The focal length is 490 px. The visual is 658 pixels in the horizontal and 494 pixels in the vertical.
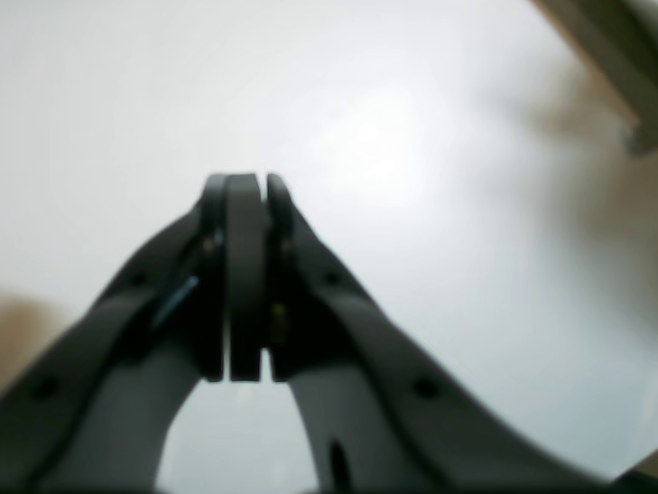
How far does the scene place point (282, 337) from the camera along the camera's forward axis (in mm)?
99

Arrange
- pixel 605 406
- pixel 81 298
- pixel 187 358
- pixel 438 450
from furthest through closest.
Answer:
pixel 605 406
pixel 81 298
pixel 187 358
pixel 438 450

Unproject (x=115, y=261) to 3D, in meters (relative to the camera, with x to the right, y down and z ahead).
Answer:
(-0.082, 0.006, 0.177)

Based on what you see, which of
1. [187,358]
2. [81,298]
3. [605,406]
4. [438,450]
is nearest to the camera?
[438,450]

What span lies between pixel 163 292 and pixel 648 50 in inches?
11.43

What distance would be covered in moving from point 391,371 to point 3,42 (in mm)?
189

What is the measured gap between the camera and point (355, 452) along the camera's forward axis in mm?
75

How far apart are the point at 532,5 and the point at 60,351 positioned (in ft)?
0.868

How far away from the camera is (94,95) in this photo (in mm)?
177

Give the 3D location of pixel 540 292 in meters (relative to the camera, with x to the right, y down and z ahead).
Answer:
(0.093, 0.020, 0.242)

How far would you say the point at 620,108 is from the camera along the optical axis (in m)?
0.265

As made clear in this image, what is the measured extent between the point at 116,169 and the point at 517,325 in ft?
0.608

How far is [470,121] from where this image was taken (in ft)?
0.772

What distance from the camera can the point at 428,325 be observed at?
222 mm

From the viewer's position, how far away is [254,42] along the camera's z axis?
0.201 metres

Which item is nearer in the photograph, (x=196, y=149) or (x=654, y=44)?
(x=196, y=149)

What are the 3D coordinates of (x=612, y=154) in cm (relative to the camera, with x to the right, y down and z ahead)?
(13.4, -4.5, 26.2)

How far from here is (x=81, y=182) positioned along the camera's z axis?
6.86 inches

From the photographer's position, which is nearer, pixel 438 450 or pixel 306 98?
pixel 438 450

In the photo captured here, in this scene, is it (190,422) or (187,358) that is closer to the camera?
(187,358)

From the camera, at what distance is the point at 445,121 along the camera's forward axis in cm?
23.1

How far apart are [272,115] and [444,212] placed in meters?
0.087

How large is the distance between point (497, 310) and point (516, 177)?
61mm
